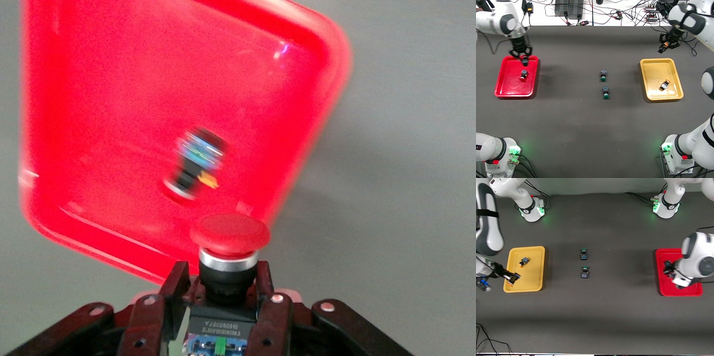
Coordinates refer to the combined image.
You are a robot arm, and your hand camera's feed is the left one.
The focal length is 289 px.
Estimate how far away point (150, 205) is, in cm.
34.4
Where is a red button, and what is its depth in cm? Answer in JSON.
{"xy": [229, 234], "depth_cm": 13.9}
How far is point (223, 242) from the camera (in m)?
0.133
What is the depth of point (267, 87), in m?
0.263
